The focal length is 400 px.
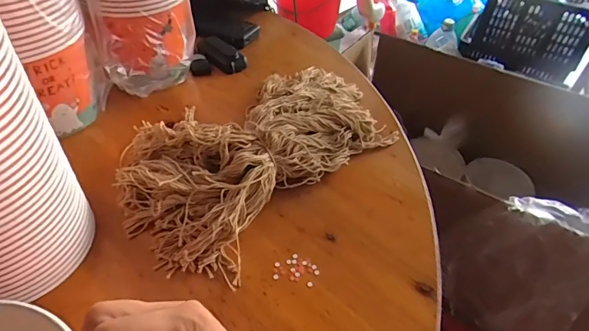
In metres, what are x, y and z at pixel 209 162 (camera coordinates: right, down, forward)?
(-0.109, -0.003, 0.514)

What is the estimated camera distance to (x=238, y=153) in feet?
1.62

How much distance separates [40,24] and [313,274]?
1.375 ft

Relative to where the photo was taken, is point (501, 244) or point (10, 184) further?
point (501, 244)

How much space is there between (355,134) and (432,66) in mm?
592

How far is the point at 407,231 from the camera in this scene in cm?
48.8

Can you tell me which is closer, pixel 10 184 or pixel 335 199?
pixel 10 184

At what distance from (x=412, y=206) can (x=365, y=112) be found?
0.16m

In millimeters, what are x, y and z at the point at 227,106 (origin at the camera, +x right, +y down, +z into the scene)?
(-113, -99, 676)

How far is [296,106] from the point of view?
58.0 centimetres

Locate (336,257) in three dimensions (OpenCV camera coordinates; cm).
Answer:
(4.8, 10.6, 46.1)

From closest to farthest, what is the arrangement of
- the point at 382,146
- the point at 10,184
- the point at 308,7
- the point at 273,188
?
the point at 10,184 → the point at 273,188 → the point at 382,146 → the point at 308,7

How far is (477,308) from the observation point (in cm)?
71.2

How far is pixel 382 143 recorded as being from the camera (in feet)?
1.95

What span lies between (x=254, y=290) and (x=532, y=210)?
1.498 ft

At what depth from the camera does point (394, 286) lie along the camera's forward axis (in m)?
0.45

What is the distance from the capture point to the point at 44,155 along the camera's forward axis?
1.334 ft

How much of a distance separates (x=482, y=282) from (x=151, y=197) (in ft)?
1.84

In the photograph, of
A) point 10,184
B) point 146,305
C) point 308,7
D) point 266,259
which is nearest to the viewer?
point 146,305

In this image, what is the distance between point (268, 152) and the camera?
50.9 centimetres

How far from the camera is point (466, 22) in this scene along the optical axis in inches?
80.33

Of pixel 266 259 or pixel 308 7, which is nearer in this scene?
pixel 266 259

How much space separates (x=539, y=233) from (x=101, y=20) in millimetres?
710
